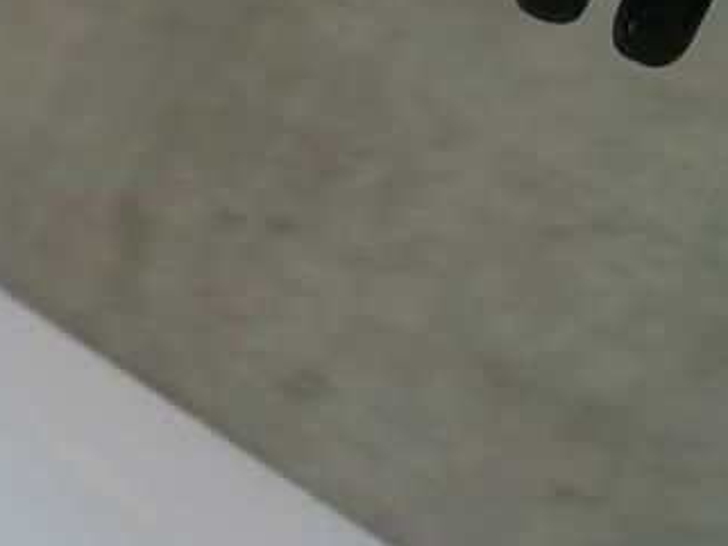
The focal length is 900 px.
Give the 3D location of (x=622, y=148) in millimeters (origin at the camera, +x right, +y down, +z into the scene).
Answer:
(175, -85, 620)

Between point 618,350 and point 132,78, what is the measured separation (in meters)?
0.412

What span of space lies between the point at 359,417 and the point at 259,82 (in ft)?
0.859

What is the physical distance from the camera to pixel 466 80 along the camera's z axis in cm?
63.3

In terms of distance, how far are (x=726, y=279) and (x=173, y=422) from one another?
400 millimetres

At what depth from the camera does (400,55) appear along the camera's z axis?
0.639 metres

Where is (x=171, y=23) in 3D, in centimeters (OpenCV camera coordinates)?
(-14.8, -19.1, 66.9)

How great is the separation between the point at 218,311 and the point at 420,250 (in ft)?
0.535

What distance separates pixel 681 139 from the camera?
61.2cm

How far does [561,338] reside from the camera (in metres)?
0.642

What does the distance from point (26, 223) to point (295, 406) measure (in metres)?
0.266

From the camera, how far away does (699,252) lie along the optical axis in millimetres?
618

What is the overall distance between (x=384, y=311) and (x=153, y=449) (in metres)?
0.192

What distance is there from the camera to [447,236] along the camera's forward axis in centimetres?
64.8

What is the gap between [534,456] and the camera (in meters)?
0.656

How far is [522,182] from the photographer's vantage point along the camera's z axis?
2.081 feet

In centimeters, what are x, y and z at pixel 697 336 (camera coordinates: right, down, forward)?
(22.4, 4.2, 62.5)

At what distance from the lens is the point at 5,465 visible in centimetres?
51.2
